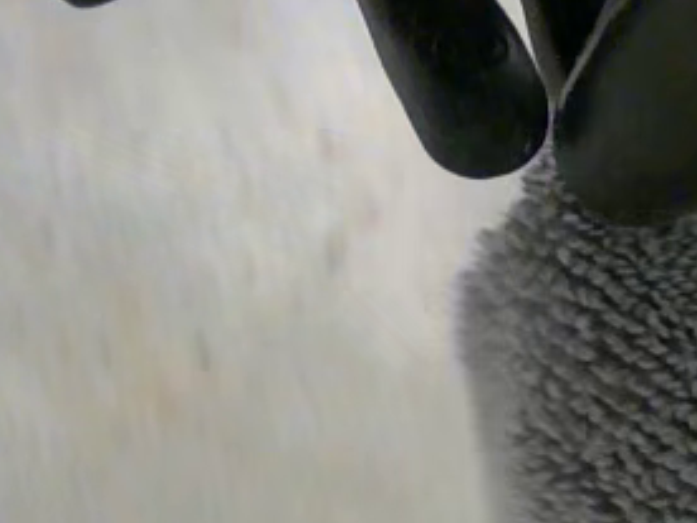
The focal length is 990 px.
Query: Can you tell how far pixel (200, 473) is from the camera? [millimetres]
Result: 597 mm.
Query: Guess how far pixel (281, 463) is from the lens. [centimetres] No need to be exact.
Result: 59 cm.
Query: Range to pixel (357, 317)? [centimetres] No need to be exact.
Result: 63 cm.
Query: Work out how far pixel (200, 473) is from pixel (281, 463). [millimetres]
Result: 47 mm.
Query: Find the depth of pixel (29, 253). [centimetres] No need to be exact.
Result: 70 cm.
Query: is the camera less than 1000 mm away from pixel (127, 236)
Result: Yes.
